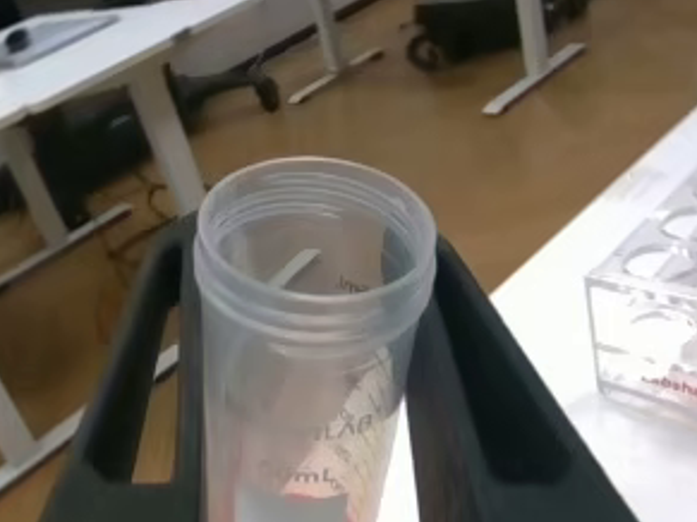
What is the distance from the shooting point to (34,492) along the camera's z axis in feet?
4.961

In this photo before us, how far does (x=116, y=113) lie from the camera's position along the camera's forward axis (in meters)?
3.086

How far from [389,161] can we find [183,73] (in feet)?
4.867

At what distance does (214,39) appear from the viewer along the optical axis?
366.2 centimetres

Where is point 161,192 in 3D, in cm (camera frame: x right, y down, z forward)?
(-69.0, -25.1, 278.7)

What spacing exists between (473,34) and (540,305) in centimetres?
275.4

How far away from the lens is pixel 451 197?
2.182m

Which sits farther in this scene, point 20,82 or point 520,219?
point 520,219

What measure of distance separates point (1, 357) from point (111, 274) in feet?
1.412

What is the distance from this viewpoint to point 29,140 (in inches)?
109.48

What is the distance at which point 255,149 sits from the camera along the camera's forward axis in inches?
113.59

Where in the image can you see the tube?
(307, 398)

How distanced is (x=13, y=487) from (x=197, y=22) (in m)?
1.047

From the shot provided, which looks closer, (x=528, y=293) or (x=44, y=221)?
(x=528, y=293)

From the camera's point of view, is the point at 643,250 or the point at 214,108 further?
the point at 214,108

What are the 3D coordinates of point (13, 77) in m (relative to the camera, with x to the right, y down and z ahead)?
(-0.731, -0.401, 1.606)

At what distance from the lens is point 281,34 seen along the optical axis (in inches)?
155.91

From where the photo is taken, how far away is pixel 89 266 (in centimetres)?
237.9
